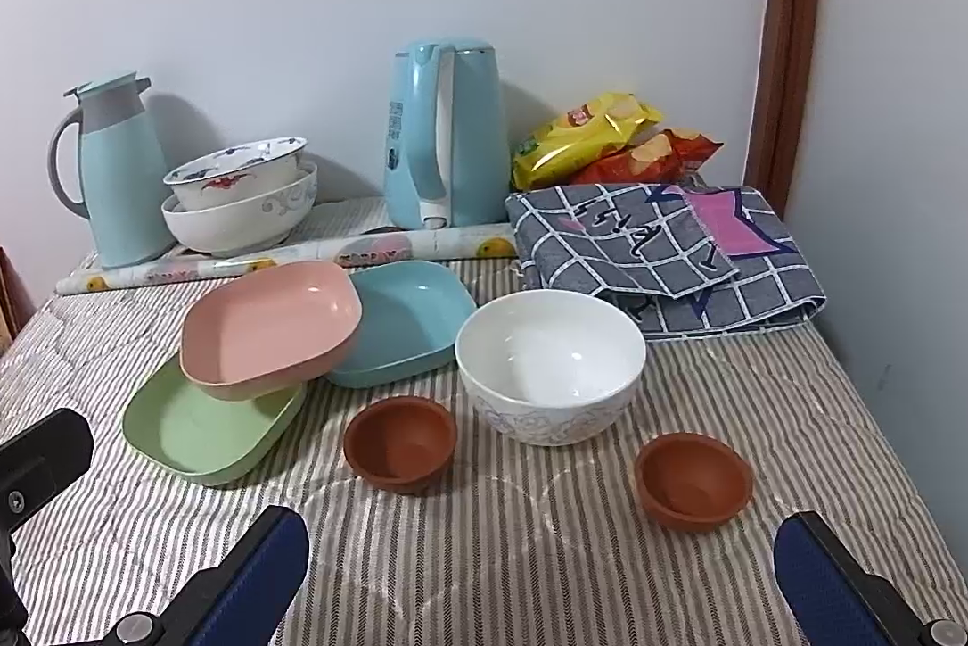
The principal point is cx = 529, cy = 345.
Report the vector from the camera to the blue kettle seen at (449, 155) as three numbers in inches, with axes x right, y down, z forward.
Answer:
(-3.6, -7.9, 20.5)
